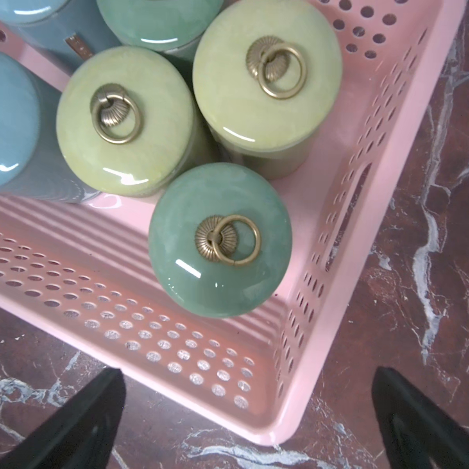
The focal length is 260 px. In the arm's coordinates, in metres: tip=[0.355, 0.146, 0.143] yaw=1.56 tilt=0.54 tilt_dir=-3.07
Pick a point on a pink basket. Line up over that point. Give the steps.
Pink basket: pixel (56, 261)
Spot straight below the gripper: (256, 306)
Offset right in the picture: about -0.169 m
Offset up in the picture: about 0.035 m
Picture right, in the arm's axes = (cos(yaw), sin(yaw)) = (cos(1.56), sin(1.56)) = (0.011, 1.000)
Picture up, in the arm's axes = (-sin(yaw), cos(yaw)) = (-1.000, 0.011)
Move = offset right * picture right + offset up * picture up = -0.169 * (0.011, 1.000) + 0.035 * (-1.000, 0.011) = (-0.037, -0.169) m
New position = tip + move = (0.355, 0.146) + (-0.037, -0.169) = (0.318, -0.023) m
Distance to move = sqrt((-0.037)^2 + (-0.169)^2) = 0.173 m
Already lined up (within 0.02 m)? 0.173 >= 0.02, so no
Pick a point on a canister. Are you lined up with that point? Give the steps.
Canister: pixel (267, 64)
Spot straight below the gripper: (256, 306)
Offset right in the picture: about 0.009 m
Offset up in the picture: about 0.129 m
Picture right, in the arm's axes = (cos(yaw), sin(yaw)) = (cos(1.56), sin(1.56)) = (0.011, 1.000)
Picture up, in the arm's axes = (-sin(yaw), cos(yaw)) = (-1.000, 0.011)
Move = offset right * picture right + offset up * picture up = 0.009 * (0.011, 1.000) + 0.129 * (-1.000, 0.011) = (-0.129, 0.010) m
New position = tip + move = (0.355, 0.146) + (-0.129, 0.010) = (0.226, 0.156) m
Distance to move = sqrt((-0.129)^2 + 0.010^2) = 0.129 m
Lined up (within 0.02 m)? 0.129 >= 0.02, so no
